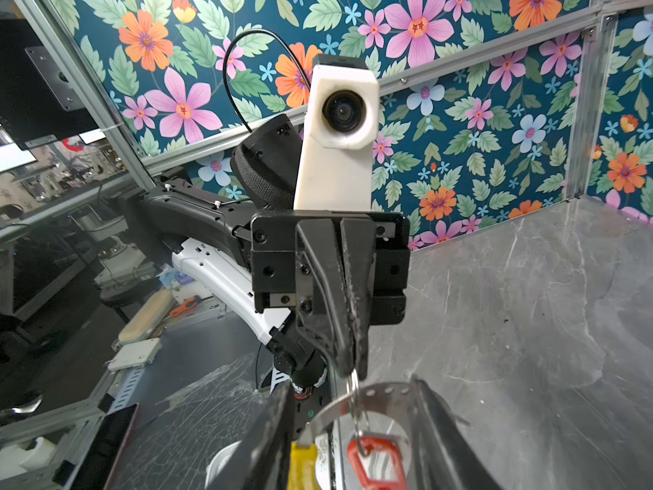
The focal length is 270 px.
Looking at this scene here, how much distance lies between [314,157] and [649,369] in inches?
21.26

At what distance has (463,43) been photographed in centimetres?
54.8

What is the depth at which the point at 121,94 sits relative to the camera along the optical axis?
0.564m

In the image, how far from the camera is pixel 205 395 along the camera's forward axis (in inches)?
22.84

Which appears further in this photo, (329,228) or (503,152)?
(503,152)

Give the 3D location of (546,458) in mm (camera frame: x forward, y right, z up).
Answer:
(326, 273, -250)

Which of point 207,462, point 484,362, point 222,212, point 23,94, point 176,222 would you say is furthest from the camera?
point 23,94

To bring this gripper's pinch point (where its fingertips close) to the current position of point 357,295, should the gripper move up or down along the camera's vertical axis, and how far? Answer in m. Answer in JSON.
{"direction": "up", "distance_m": 0.028}

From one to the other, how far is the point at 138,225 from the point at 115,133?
0.303 metres

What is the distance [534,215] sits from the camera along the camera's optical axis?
66.7 centimetres

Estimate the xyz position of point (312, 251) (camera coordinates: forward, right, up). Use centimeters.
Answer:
(13.6, -0.6, -0.3)

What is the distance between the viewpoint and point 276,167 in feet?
0.744

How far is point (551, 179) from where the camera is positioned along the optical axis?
2.326 ft

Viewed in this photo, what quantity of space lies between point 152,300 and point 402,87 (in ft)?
2.856

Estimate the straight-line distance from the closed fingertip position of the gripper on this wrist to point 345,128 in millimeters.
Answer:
111

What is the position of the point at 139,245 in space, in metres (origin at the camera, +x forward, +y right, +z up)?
(0.416, -0.263, 0.000)

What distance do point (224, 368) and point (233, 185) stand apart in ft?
1.258

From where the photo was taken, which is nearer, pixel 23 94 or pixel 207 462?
pixel 207 462

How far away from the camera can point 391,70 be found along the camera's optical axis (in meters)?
0.569

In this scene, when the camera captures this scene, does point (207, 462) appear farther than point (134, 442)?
No

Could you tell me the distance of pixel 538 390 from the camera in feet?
1.254

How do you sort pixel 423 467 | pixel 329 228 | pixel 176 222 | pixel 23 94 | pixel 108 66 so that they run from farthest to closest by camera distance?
pixel 23 94, pixel 108 66, pixel 176 222, pixel 329 228, pixel 423 467

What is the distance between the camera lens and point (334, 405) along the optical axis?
80mm

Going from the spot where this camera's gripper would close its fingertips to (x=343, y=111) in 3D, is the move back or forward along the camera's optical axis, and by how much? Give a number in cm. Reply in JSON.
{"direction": "forward", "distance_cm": 3.8}

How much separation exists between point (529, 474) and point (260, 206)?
430 millimetres

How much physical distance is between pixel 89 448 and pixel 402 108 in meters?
0.897

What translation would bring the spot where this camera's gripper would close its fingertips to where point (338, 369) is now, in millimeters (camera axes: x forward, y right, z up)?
(6, -3, 5)
